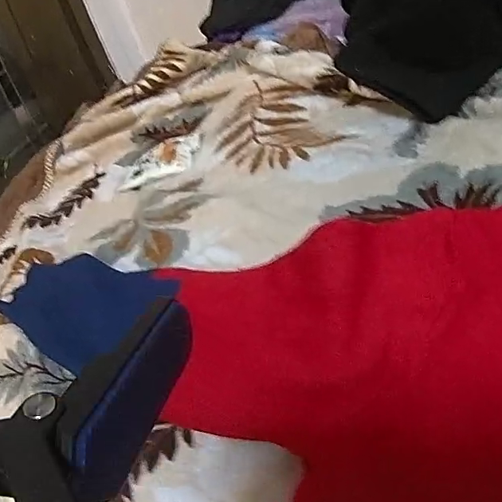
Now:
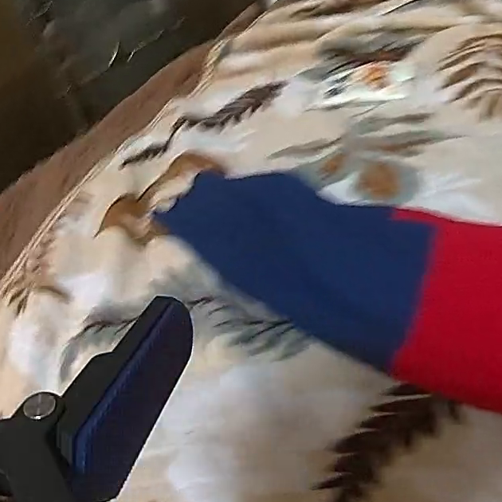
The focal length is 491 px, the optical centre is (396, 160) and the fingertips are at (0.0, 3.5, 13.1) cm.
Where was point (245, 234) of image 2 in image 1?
[57, 312]
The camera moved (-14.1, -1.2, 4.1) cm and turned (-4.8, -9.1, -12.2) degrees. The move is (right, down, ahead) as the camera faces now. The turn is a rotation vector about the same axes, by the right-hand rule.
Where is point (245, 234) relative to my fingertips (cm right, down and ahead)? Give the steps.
In image 1: (57, 312)
Lens distortion: too large to triangulate
Estimated depth ≈ 33.6 cm
Right of the camera ≈ -10.8 cm
Down from the camera ≈ 5.3 cm
From the fingertips = (right, down, depth) - fingertips = (-10.8, 5.3, 33.6) - (0.0, 3.5, 13.1) = (-10.8, 1.8, 20.5) cm
Between the fingers? no
